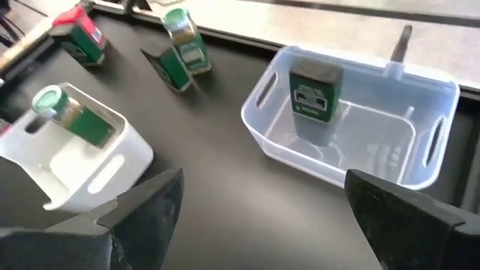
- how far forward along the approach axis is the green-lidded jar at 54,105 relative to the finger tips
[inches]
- 8.6 in
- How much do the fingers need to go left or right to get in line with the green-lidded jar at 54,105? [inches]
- 10.4 in to the left
